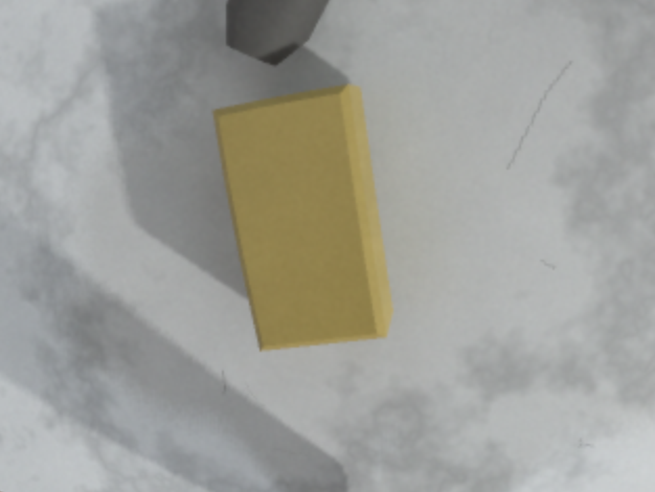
[request] How far away from the viewer does the block at (306, 216) sit?
[reply] Approx. 3.7 in.
[request] How far away from the viewer does the point at (511, 55) sit?
[reply] Approx. 3.8 in.
[request] How far away from the viewer does the point at (151, 32) sit?
[reply] Approx. 4.2 in.
[request] How far away from the viewer does the point at (291, 421) sit?
[reply] Approx. 4.7 in.
[request] How far away from the viewer does the point at (91, 371) sit?
[reply] Approx. 4.9 in.
